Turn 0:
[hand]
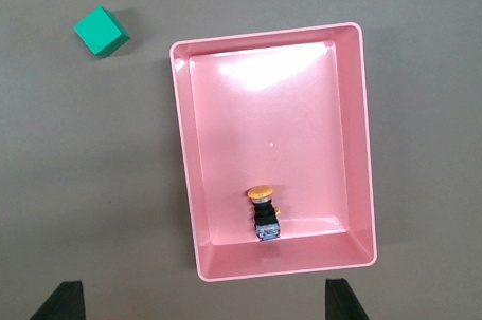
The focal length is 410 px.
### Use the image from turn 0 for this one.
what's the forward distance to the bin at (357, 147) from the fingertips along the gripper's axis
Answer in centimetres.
around 40.5 centimetres

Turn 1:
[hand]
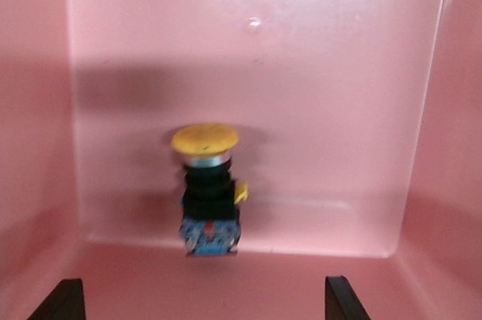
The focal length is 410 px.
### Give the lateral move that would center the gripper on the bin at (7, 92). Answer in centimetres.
left by 9.5 centimetres

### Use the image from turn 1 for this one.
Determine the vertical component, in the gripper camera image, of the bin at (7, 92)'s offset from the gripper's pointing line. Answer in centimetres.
up by 7.7 centimetres

